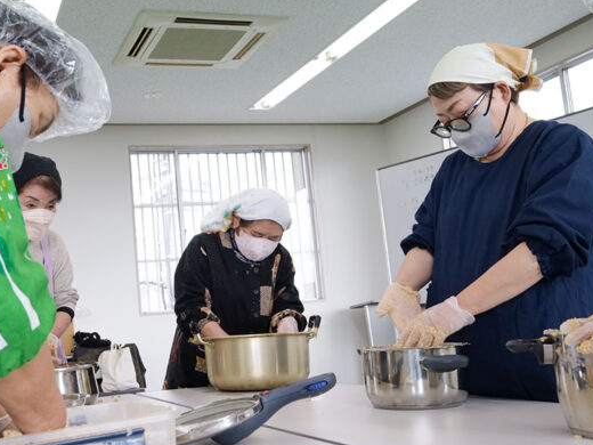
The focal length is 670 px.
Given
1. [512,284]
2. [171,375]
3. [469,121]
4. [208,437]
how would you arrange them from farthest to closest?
[171,375] > [469,121] > [512,284] > [208,437]

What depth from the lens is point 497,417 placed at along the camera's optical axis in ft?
4.32

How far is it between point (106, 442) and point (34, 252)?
2.21m

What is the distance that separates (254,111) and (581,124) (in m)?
2.85

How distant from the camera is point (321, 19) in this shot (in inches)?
168

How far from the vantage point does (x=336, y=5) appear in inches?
161

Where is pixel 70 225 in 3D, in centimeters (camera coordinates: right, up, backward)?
(-206, -2, -590)

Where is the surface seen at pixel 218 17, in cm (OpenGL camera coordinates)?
(-48, 125, -406)

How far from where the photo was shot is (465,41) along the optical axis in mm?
4941

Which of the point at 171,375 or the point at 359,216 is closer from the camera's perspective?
the point at 171,375

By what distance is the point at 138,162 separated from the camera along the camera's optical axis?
628cm

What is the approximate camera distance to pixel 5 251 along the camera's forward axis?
0.66 metres

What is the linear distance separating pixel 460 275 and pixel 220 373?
72 cm

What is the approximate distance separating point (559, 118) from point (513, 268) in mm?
3315

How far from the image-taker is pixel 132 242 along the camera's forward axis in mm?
6097

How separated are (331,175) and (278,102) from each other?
1219 millimetres

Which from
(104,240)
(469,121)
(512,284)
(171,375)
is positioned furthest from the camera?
(104,240)

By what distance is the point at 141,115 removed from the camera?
5.93 meters

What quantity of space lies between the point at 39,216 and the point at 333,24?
2.57 m

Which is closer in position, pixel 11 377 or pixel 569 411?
pixel 11 377

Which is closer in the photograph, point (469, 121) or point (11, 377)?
point (11, 377)

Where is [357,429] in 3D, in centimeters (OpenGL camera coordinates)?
(11, -38, -124)

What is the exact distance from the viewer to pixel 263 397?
116 centimetres
